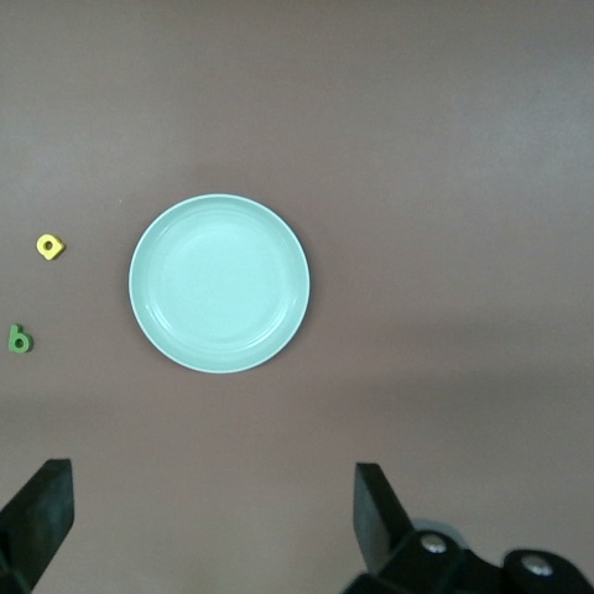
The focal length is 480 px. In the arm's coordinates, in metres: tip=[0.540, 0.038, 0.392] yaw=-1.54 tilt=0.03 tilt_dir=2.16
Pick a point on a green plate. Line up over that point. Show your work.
Green plate: at (218, 281)
Spot straight below the gripper: (245, 305)
Gap right in the picture ≈ -0.031 m
Gap up in the picture ≈ 0.029 m
Picture right, in the arm's axes = (cos(yaw), sin(yaw)) = (cos(-1.54), sin(-1.54)) = (0.031, -1.000)
Picture up, in the arm's axes = (-sin(yaw), cos(yaw)) = (1.000, 0.031)
Move = gap right · picture right + gap up · picture up = -0.031 · (0.031, -1.000) + 0.029 · (1.000, 0.031) = (0.028, 0.032) m
Goal = tip + move = (0.540, 0.038) + (0.028, 0.032) = (0.568, 0.070) m
Distance to move = √(0.028² + 0.032²) = 0.043 m
Lined up to begin with (within 0.02 m)? 0.043 ≥ 0.02, so no
